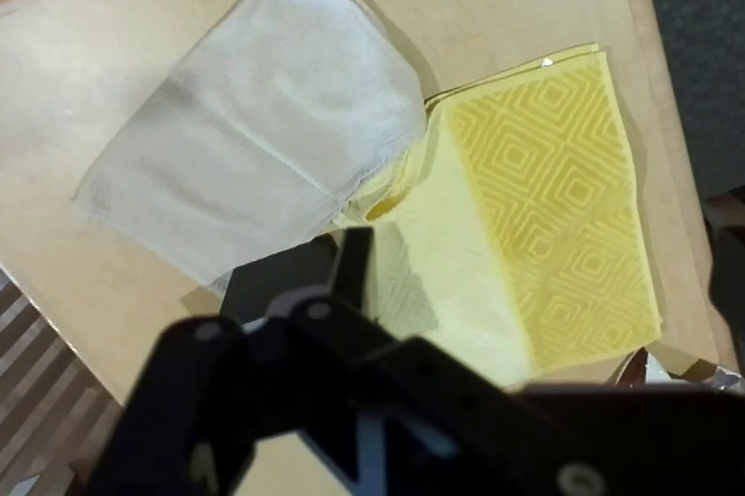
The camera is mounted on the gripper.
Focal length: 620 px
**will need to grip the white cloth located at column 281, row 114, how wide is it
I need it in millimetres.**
around 215 mm

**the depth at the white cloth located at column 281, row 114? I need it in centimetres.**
around 62.7 cm

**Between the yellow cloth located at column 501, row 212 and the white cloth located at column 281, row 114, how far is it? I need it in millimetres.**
around 258 mm

